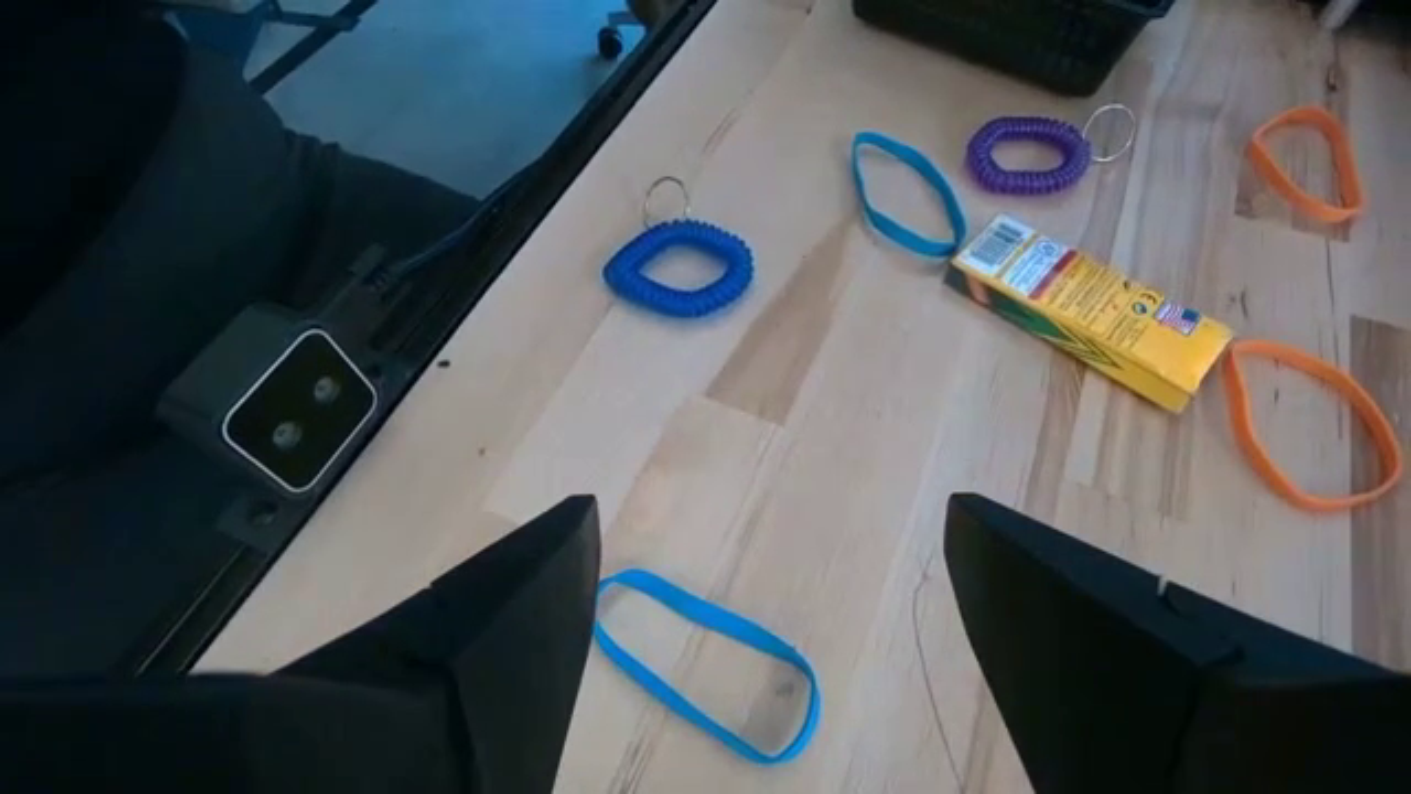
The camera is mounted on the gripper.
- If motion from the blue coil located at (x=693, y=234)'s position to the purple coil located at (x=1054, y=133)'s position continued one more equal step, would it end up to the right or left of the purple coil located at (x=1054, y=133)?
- Right.
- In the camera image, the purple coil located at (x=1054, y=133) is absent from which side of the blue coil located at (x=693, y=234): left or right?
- Left.
